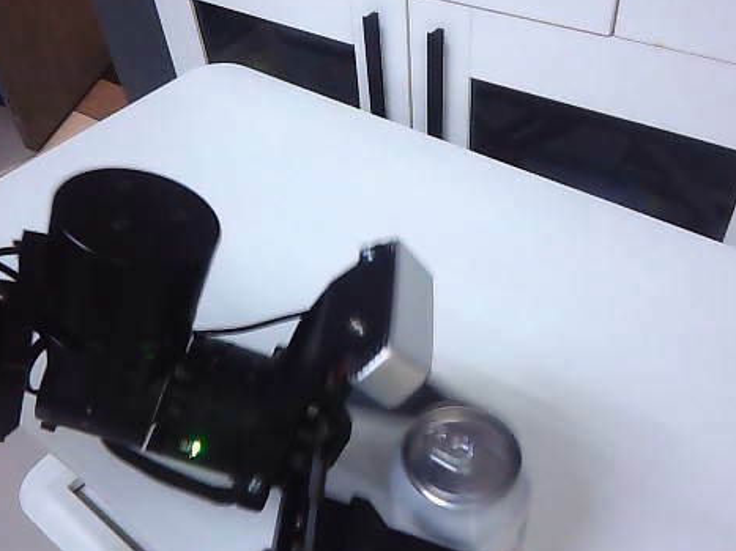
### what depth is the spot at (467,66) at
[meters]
About 0.688 m

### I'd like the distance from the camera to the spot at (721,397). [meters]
About 0.475 m

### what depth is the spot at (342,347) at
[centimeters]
About 27.4 cm

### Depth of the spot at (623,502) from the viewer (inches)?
About 16.8 in

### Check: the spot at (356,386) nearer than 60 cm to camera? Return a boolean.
True

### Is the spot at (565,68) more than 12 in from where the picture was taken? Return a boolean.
True

